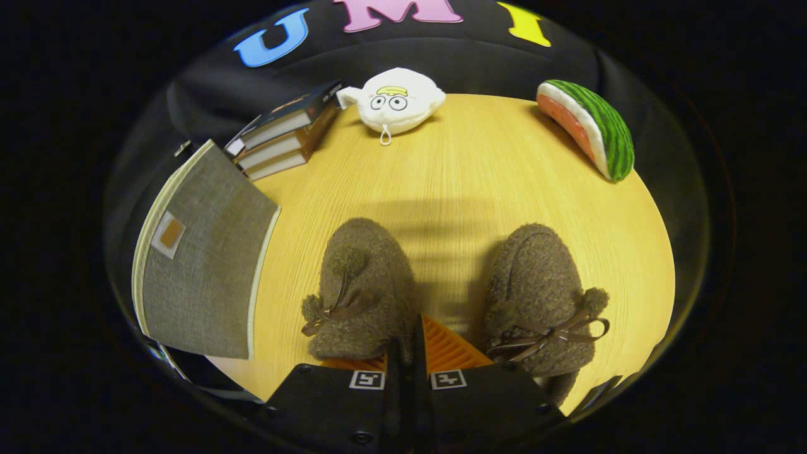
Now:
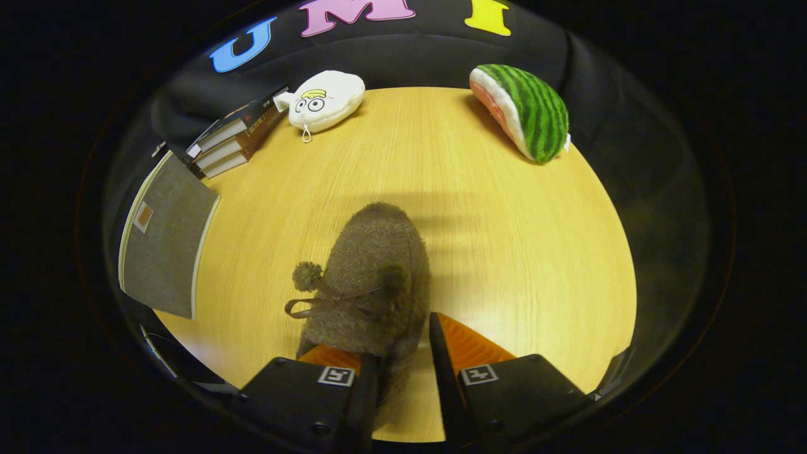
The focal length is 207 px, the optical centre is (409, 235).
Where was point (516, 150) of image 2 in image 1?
[594, 168]
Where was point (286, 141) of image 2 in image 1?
[355, 142]
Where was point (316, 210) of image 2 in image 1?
[432, 224]
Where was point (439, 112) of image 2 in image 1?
[516, 123]
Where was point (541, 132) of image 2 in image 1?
[619, 155]
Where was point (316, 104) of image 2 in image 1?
[399, 103]
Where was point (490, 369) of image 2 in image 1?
on the gripper
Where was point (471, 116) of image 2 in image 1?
[545, 130]
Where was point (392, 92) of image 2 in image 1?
[459, 98]
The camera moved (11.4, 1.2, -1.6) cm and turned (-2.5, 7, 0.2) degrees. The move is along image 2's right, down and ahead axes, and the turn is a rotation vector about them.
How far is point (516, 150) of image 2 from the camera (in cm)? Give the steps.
Same point in image 1: (594, 168)
Lens distortion: too large to triangulate
Depth by eye ≈ 26.8 cm
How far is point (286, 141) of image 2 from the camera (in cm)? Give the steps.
Same point in image 1: (355, 142)
Lens distortion: too large to triangulate
Depth by eye ≈ 34.5 cm
